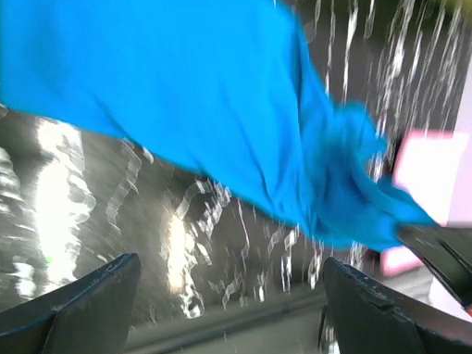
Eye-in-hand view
After going 0.4 m forward, am I still short of the blue fabric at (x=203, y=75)? (yes/no)
No
Is the gripper's aim off the blue fabric by no more than 0.05 m? (yes/no)
No
